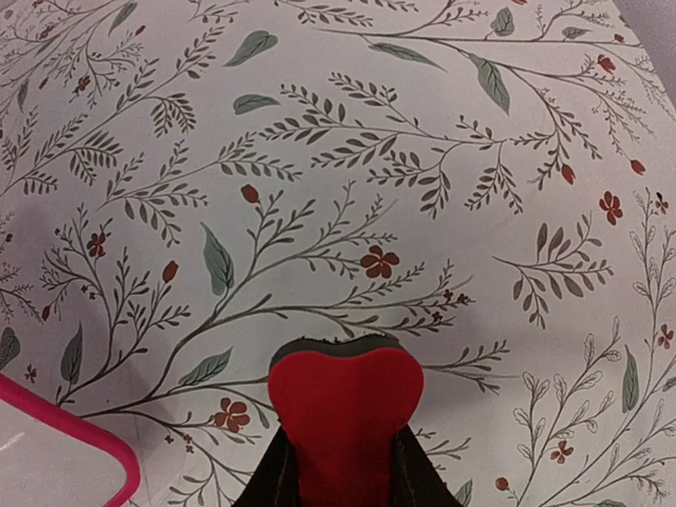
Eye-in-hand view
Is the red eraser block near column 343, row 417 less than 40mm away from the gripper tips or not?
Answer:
yep
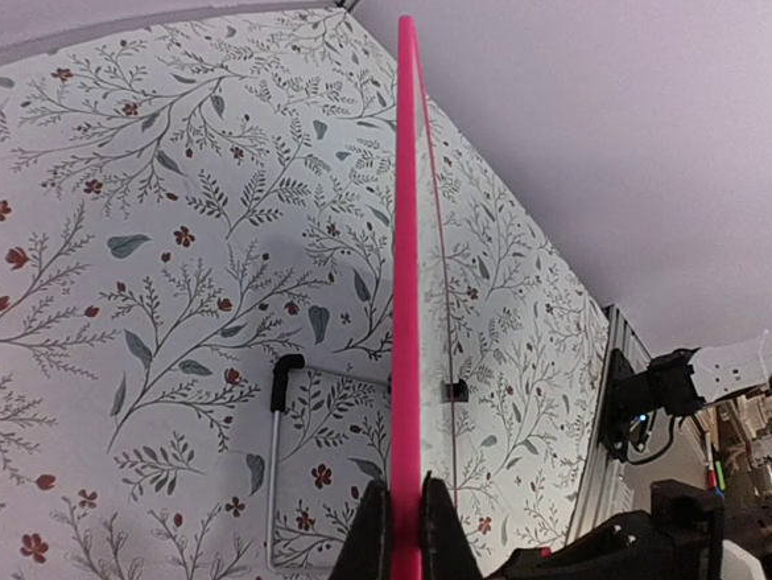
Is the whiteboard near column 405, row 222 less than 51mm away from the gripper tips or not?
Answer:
nope
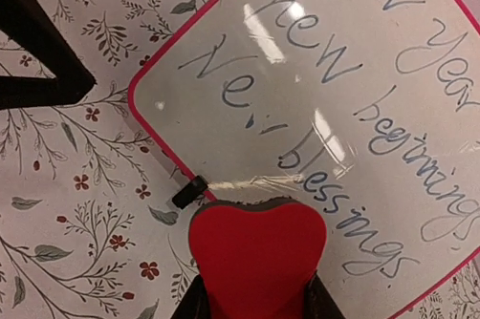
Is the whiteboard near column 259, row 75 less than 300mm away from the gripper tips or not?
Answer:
yep
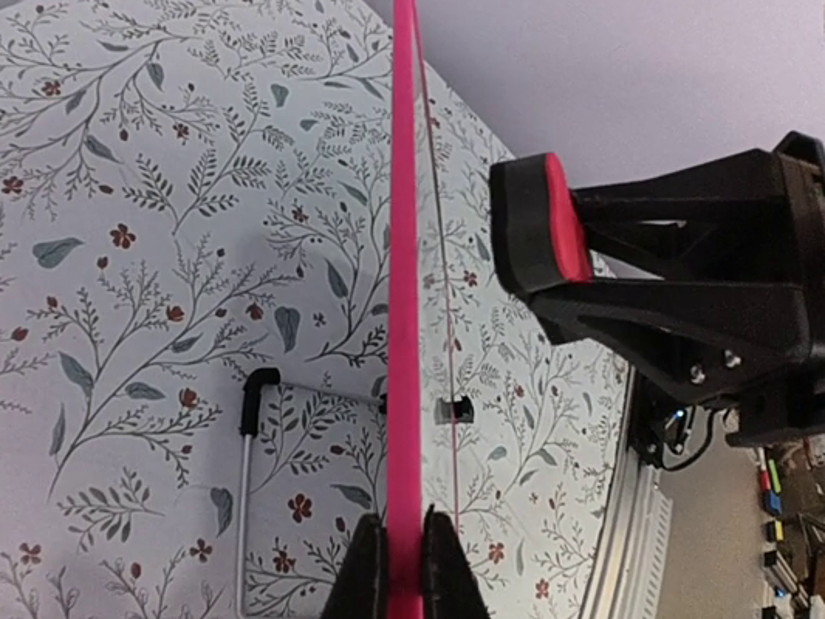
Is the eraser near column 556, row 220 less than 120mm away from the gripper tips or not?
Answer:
yep
